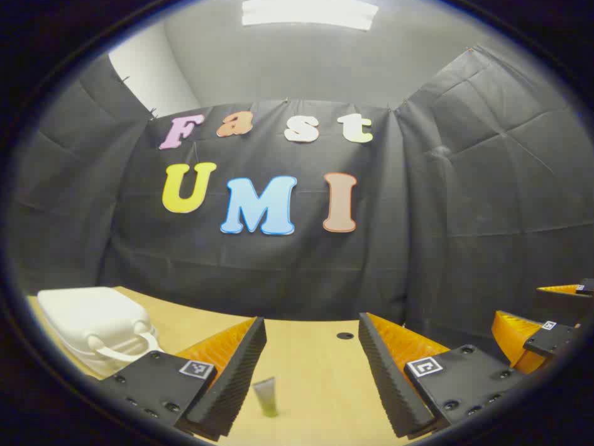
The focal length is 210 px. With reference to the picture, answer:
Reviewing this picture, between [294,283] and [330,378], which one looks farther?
[294,283]

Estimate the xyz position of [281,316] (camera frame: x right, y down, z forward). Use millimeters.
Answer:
(-54, 331, 565)

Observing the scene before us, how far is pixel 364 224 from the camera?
0.581 metres

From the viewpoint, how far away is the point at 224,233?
588 mm

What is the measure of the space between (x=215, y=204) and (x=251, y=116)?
0.394 metres

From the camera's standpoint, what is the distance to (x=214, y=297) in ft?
1.859

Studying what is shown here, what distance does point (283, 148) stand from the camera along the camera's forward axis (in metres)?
0.620

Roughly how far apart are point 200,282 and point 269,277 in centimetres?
23.6

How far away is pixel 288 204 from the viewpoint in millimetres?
599

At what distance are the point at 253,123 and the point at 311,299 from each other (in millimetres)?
701

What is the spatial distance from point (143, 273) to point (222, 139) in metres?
0.638

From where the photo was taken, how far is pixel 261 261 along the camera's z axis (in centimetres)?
57.5

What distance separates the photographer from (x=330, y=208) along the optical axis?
599mm

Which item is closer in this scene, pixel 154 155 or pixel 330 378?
pixel 330 378

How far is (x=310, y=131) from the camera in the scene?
63.4 cm

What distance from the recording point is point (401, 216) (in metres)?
0.580

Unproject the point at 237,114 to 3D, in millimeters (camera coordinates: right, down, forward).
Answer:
(-234, -471, 643)

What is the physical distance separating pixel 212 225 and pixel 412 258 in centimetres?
65.3

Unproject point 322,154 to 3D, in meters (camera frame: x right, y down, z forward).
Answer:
(0.078, -0.252, 0.612)

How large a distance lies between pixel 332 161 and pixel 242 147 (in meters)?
0.307
